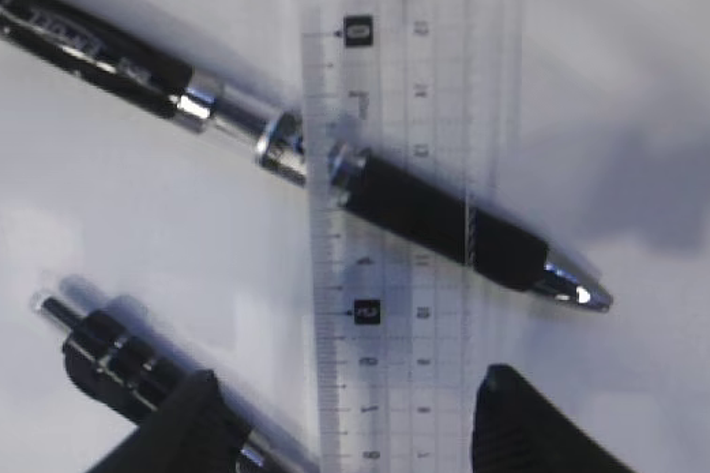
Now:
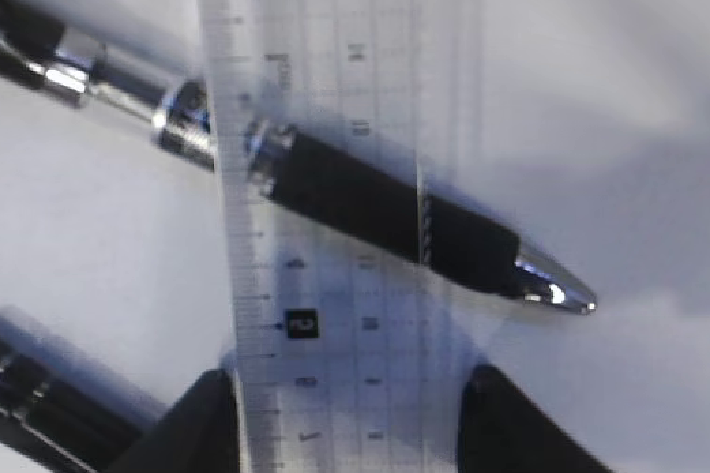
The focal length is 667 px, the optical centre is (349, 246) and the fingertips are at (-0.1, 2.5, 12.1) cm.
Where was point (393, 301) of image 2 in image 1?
[442, 294]
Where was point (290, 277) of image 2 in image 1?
[360, 272]
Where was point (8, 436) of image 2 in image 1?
[121, 402]
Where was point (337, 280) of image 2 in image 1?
[398, 275]
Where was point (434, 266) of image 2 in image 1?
[476, 267]
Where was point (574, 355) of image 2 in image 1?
[593, 345]
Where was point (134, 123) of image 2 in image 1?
[241, 146]
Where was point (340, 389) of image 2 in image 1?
[396, 368]
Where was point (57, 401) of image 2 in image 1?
[161, 375]
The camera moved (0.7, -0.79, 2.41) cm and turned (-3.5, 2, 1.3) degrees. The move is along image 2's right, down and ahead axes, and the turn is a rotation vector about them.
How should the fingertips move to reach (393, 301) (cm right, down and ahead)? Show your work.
In image 1: (442, 294)
Lens distortion: small
Without the rotation = (442, 294) rotated by (3.5, -2, -1.3) degrees = (419, 251)
Disparity in y = 251 - 301 = -50 px
Pixels from centre = 251 - 246 = 5 px
Depth = (focal length * move down - pixels from centre * move ahead) / disparity = (667 * (-0.79) - 5 * 2.41) / (-50) = (-526.93 - 12.05) / (-50) = -538.98 / (-50) = 10.8 cm
Right of the camera = (x - centre x) * depth / focal length = (393 - 349) * 10.8 / 667 = 0.7 cm
Down from the camera = (y - centre y) * depth / focal length = (301 - 246) * 10.8 / 667 = 0.9 cm
Offset = (right, down, depth) - fingertips = (0.7, 0.9, 10.8) - (-0.1, 2.5, 12.1) = (0.8, -1.6, -1.3) cm
Between the fingers? no
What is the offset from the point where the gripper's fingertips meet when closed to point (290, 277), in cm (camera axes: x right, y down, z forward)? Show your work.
In image 1: (360, 272)
Lens distortion: small
Without the rotation = (360, 272) rotated by (3.5, -2, -1.3) degrees = (337, 231)
Disparity in x = 337 - 290 = 47 px
Pixels from centre = 337 - 349 = -12 px
Depth = (focal length * move right - pixels from centre * move ahead) / disparity = (667 * 0.7 - (-12) * 2.41) / 47 = (466.9 - (-28.92)) / 47 = 495.82 / 47 = 10.5 cm
Right of the camera = (x - centre x) * depth / focal length = (290 - 349) * 10.5 / 667 = -0.9 cm
Down from the camera = (y - centre y) * depth / focal length = (277 - 246) * 10.5 / 667 = 0.5 cm
Offset = (right, down, depth) - fingertips = (-0.9, 0.5, 10.5) - (-0.1, 2.5, 12.1) = (-0.8, -2.0, -1.6) cm
Between the fingers? no
